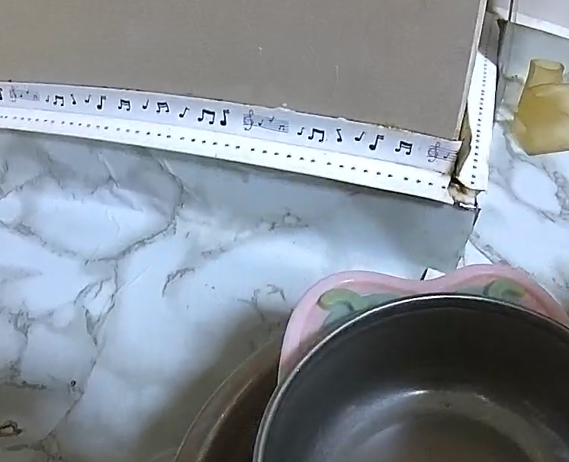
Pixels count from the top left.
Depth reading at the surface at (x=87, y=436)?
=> Approximately 22.9cm.
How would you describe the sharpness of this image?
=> The image is somewhat soft, with fine details appearing slightly smeared.
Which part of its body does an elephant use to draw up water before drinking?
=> An elephant uses its trunk to draw up water, which it then pours into its mouth.
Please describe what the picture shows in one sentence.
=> The picture shows a dark metal vessel and a pink item with green decoration on a white and grey marble-patterned surface, beside a flat greyish-brown panel edged with musical-note tape.
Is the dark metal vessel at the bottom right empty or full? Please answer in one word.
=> Empty
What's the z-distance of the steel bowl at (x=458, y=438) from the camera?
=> Maybe 17.6cm.
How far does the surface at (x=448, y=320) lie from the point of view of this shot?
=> Somewhere near 17.7cm.
